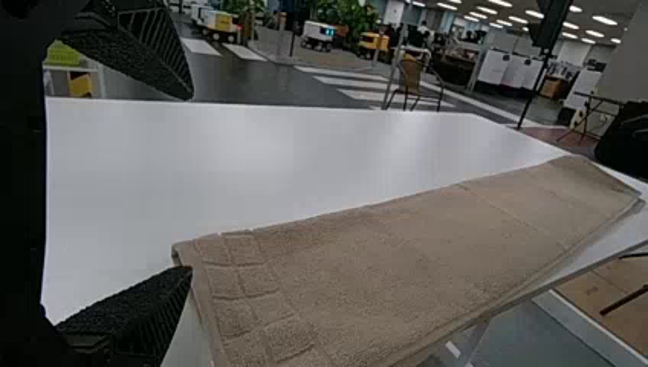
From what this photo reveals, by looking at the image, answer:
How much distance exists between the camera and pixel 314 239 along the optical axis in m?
0.33

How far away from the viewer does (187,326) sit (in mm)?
217

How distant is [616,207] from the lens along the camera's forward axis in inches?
22.13

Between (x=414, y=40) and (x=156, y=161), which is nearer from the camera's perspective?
(x=156, y=161)

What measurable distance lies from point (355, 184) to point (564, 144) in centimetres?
534.0

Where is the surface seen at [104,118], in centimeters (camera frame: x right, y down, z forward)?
(-33.9, -9.8, 50.6)

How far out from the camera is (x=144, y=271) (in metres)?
0.25

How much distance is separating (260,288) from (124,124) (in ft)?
1.27

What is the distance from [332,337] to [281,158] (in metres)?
0.31

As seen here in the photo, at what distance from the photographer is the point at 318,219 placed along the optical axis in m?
0.36

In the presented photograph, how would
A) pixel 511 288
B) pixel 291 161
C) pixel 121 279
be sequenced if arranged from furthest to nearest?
pixel 291 161 → pixel 511 288 → pixel 121 279

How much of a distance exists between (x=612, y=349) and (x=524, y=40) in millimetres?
6547

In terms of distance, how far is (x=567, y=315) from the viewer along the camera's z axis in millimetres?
1489

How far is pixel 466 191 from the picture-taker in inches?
19.55

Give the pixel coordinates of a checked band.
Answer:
(245, 282)

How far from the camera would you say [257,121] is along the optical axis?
623mm

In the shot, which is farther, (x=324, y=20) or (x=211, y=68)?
(x=324, y=20)

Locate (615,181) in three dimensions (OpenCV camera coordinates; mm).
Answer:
(579, -2, 652)
